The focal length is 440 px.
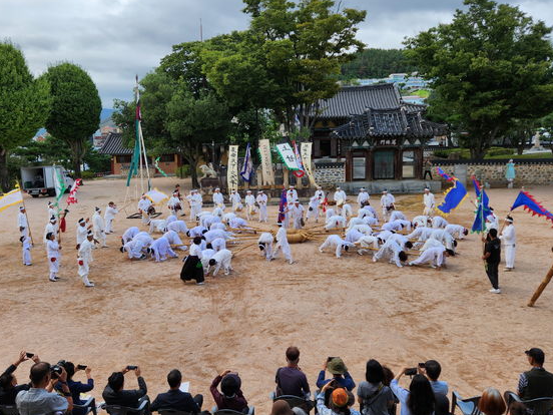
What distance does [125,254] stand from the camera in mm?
14764

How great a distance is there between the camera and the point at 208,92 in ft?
103

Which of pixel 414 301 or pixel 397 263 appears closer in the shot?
pixel 414 301

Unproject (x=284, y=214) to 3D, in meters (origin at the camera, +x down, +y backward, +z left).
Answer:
(0.24, -16.30, -0.28)

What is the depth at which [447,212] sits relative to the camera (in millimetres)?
14185

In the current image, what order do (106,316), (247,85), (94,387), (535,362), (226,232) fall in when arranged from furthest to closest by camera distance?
(247,85) → (226,232) → (106,316) → (94,387) → (535,362)

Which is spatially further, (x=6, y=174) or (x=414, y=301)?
(x=6, y=174)

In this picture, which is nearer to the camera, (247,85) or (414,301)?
(414,301)

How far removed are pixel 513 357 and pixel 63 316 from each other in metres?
8.92

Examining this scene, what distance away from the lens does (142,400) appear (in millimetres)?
5252

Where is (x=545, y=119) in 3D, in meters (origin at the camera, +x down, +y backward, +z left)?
(-7.31, -36.30, -22.41)

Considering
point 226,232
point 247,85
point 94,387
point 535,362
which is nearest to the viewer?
point 535,362

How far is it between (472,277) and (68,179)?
33.2 meters

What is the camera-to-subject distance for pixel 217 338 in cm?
841

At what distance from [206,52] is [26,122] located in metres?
13.0

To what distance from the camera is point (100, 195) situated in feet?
98.2

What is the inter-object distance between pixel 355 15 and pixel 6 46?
78.2ft

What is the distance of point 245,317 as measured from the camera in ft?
30.8

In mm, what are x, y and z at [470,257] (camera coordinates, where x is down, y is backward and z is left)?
(1501, -13263, -5877)

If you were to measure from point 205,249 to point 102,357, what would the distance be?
16.7ft

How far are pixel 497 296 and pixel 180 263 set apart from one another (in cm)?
885

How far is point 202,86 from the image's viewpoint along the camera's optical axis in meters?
33.5

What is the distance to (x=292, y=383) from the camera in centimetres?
525
